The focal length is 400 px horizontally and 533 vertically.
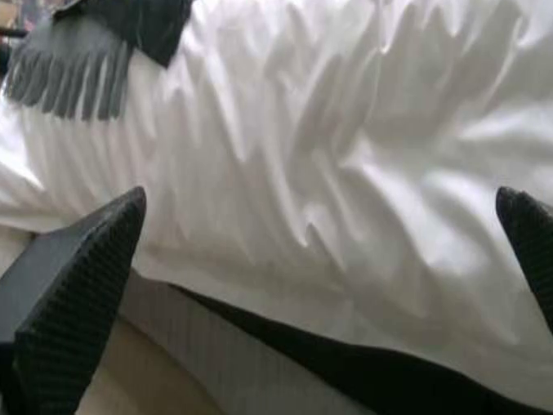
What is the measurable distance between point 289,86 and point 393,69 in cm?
10.3

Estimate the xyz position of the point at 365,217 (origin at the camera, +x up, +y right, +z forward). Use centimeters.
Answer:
(-0.6, 7.9, 34.9)

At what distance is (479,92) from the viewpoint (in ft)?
0.965

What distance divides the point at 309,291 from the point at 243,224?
0.085m

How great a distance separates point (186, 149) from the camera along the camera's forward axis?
0.464m

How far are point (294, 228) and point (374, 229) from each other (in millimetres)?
81

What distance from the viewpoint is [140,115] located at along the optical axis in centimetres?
53.5

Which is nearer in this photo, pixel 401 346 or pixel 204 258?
pixel 401 346

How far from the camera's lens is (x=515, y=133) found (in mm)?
276

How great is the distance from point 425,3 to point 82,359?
12.49 inches

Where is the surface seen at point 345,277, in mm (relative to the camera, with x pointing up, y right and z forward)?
(-47, 64, 363)

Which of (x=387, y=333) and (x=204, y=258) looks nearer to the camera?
(x=387, y=333)

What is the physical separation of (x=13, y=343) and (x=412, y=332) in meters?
0.315

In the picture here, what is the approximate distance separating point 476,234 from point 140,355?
0.700 m

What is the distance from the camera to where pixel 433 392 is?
0.341 m

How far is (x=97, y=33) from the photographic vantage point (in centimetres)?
63.2

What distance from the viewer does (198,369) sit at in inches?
29.01

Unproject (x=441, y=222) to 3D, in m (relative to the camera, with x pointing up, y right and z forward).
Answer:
(-0.009, 0.129, 0.306)

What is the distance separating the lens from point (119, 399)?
70.9 centimetres

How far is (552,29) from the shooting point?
26.2 centimetres
